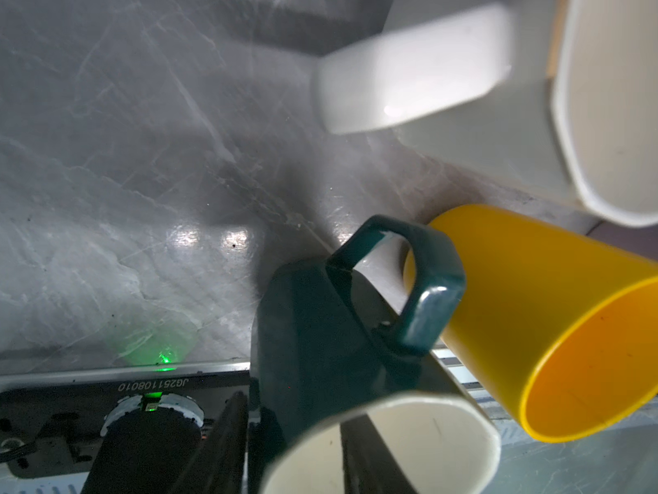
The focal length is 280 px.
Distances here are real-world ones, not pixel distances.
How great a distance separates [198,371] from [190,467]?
0.472ft

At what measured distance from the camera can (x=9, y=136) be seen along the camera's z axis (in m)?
0.111

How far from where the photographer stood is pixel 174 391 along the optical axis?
0.174 metres

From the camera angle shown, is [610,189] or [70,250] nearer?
[610,189]

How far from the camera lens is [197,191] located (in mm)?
144

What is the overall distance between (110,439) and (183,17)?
0.739 feet

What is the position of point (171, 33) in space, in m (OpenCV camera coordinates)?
(-0.071, -0.090, 0.117)

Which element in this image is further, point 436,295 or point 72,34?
point 72,34

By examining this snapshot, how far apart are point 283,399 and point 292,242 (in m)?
0.104

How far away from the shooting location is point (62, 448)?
0.523 ft

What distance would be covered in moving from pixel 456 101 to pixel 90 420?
25.0cm

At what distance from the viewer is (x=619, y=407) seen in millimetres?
138

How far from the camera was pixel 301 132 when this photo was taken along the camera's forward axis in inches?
5.84

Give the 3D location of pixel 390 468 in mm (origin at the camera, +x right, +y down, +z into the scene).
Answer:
(14, 47, 64)

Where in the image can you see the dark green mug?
[301,320]

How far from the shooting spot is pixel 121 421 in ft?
0.523

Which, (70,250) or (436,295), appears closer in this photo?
(436,295)

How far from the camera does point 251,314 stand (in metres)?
0.182
